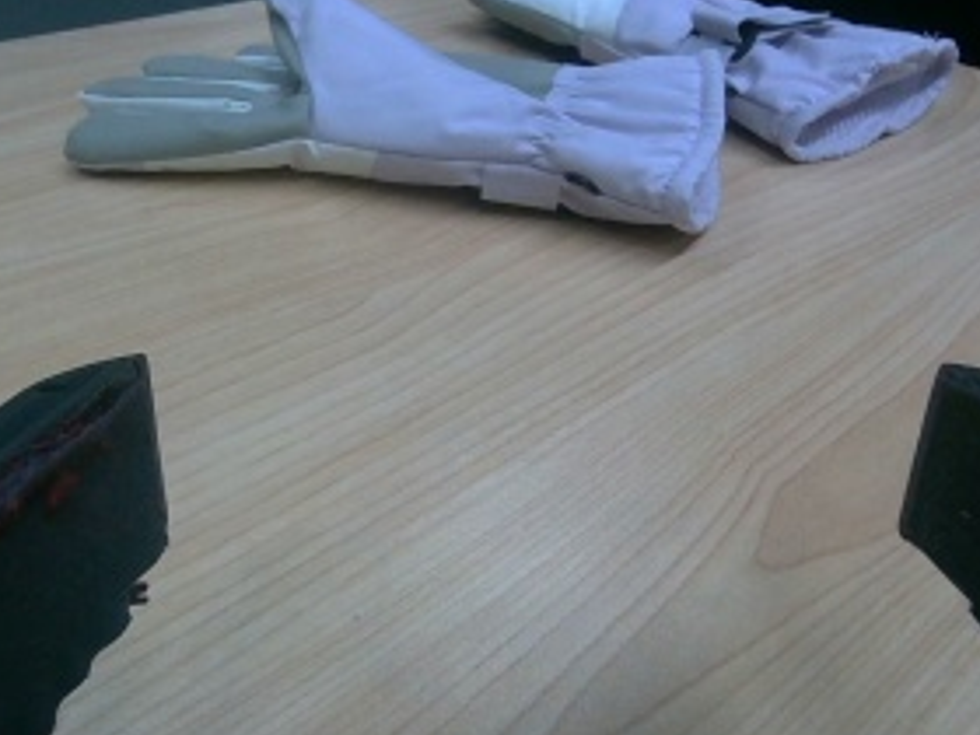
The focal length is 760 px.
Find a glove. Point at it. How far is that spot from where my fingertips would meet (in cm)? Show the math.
Where the fingertips would meet: pixel (527, 411), depth ≈ 11.4 cm
Glove: pixel (834, 82), depth ≈ 30.7 cm
Forward = object depth - fingertip depth = 30.7 - 11.4 = 19.3 cm
Right of the fingertips ≈ 14.2 cm
Down from the fingertips ≈ -12.1 cm
Total distance = sqrt(forward^2 + right^2 + down^2) = sqrt(19.3^2 + 14.2^2 + (-12.1)^2) = 26.8 cm
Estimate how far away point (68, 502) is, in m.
0.070
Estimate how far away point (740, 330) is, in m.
0.219
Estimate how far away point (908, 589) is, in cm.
15.0
